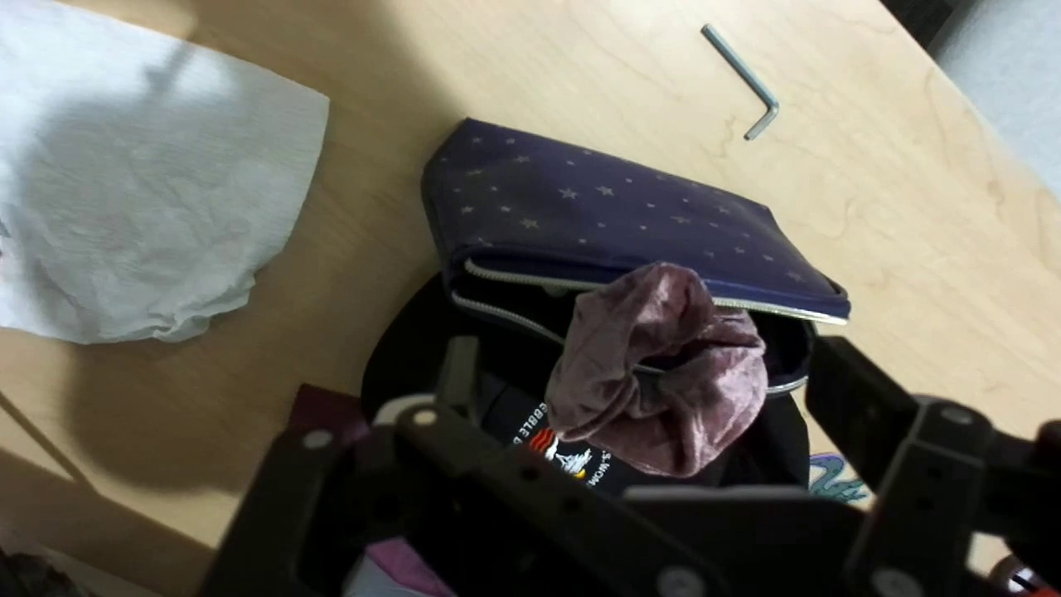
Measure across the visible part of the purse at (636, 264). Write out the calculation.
Real size ≈ 17.4 cm
Edge pixels: (423, 201), (839, 324)
Size in pixels = √((839 - 423)² + (324 - 201)²) = 434 px
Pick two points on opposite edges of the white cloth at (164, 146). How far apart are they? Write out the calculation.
Real size ≈ 14.7 cm
Edge pixels: (164, 36), (164, 339)
Size in pixels = 339 - 36 = 303 px
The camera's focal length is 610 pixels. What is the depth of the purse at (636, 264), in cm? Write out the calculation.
Depth = focal length · real size / size in pixels = 610 · 17.4 / 434 = 24.5 cm
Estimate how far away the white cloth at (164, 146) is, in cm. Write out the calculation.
Depth = focal length · real size / size in pixels = 610 · 14.7 / 303 = 29.6 cm
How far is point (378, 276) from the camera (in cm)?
33.7
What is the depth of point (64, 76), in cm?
28.5
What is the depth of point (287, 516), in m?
0.09
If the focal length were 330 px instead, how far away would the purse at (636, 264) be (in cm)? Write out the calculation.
Depth = focal length · real size / size in pixels = 330 · 17.4 / 434 = 13.2 cm
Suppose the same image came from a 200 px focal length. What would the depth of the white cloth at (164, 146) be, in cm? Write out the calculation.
Depth = focal length · real size / size in pixels = 200 · 14.7 / 303 = 9.7 cm
